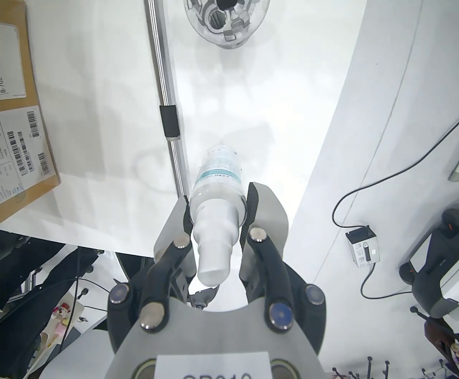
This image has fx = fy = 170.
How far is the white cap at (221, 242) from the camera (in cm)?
8.7
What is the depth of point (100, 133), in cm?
22.6
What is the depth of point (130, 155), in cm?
23.8
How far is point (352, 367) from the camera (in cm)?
175.5
